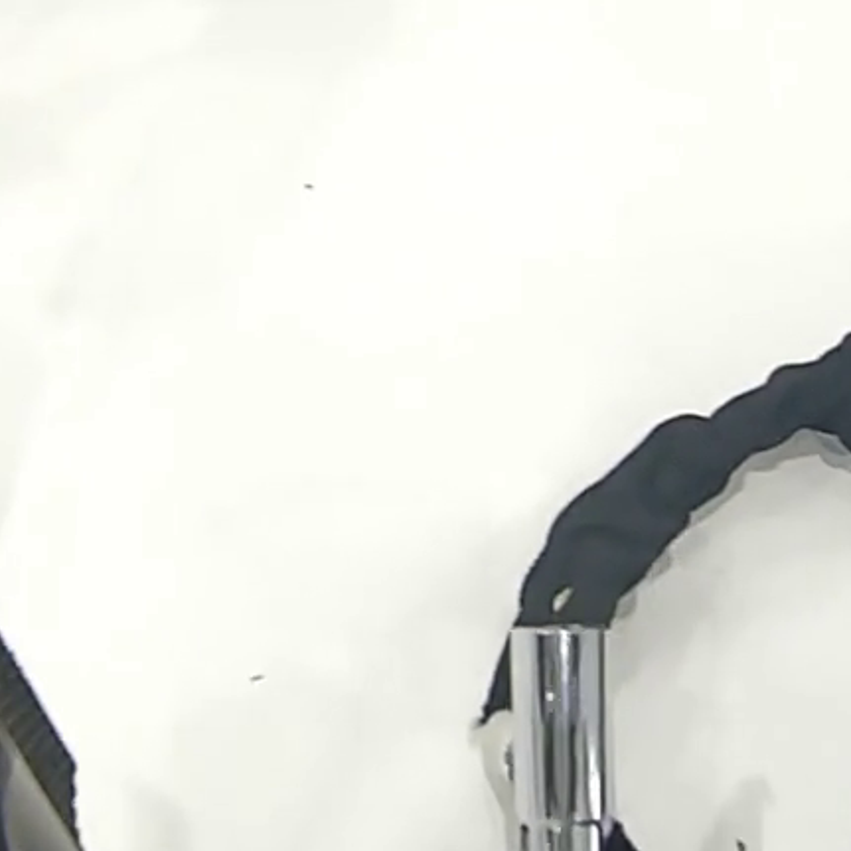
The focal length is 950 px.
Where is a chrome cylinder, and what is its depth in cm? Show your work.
Pixel: (561, 664)
Opposite edges: (511, 765), (606, 760)
Apparent size = √((606 − 511)² + (765 − 760)²) = 95 px
Real size ≈ 1.7 cm
Depth = focal length × real size / apparent size = 950 × 1.7 / 95 = 17.0 cm
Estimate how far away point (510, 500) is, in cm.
24.2
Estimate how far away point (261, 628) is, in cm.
22.4
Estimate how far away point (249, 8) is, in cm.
38.1
